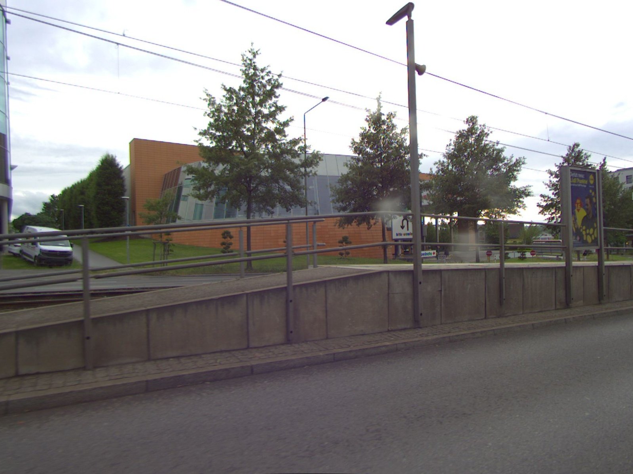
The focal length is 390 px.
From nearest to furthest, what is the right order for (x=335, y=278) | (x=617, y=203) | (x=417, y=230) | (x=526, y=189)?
(x=335, y=278) → (x=417, y=230) → (x=526, y=189) → (x=617, y=203)

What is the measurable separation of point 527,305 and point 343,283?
4.75m

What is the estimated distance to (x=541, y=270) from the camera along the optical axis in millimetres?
8472

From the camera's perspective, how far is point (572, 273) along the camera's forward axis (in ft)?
30.0

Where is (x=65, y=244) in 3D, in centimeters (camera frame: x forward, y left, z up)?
(2633, 1704, -48)

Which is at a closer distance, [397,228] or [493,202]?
[493,202]

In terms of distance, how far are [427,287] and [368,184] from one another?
941 inches

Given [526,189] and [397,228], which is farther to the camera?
[397,228]

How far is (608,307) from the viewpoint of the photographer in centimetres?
877

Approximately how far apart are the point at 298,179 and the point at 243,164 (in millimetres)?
6952

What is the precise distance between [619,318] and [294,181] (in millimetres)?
20033

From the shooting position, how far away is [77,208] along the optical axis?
211 feet

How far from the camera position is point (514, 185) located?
3465 centimetres

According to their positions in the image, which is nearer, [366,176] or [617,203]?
[366,176]

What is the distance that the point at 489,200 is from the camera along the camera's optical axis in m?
34.1

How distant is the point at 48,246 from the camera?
2525 cm

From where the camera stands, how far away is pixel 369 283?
19.8 ft

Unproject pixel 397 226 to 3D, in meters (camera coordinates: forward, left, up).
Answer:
(44.39, -9.22, 1.11)

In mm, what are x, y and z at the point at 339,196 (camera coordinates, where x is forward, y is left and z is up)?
(32581, -1894, 3236)

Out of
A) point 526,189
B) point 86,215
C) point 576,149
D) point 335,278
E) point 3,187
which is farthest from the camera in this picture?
point 86,215

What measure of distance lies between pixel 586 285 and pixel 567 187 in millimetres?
2405

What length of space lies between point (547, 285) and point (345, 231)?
1370 inches

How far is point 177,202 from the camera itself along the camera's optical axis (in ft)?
154
